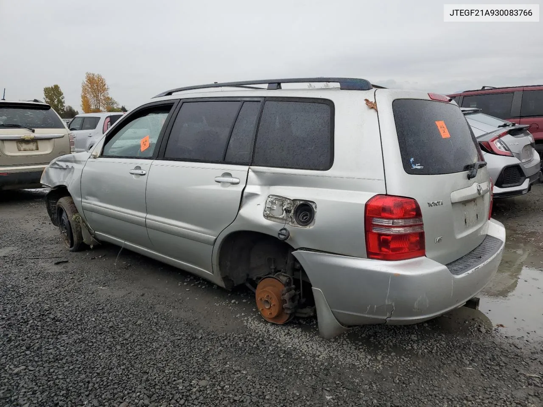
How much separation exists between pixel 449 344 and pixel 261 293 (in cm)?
131

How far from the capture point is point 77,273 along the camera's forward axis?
13.0 ft

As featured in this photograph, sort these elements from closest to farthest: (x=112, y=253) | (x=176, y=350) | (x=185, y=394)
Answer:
1. (x=185, y=394)
2. (x=176, y=350)
3. (x=112, y=253)

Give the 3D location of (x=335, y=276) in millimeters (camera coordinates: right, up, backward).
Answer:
(372, -421, -2338)

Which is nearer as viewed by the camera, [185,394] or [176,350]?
[185,394]

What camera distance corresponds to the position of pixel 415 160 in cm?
235

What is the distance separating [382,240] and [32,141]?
679 centimetres

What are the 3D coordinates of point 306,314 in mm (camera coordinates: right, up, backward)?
(247, -775, -2814)

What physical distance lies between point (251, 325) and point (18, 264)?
9.20ft

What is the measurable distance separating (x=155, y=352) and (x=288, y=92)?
1.94 meters

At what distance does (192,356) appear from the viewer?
2.55 metres

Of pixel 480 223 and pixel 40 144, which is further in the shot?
pixel 40 144

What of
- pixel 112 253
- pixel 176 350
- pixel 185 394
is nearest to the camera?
pixel 185 394

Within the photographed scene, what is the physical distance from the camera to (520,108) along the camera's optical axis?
8141mm

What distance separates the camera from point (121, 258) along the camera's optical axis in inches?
172

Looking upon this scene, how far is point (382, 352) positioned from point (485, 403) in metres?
0.63

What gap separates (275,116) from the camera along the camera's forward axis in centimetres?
279

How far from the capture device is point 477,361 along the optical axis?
2.48 m

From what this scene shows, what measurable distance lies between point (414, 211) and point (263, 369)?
1.28 meters

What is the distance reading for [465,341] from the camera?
8.92ft

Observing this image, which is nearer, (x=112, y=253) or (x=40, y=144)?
(x=112, y=253)

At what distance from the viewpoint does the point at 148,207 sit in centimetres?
344

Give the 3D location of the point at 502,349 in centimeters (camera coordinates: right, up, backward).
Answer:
(150, -94, -262)
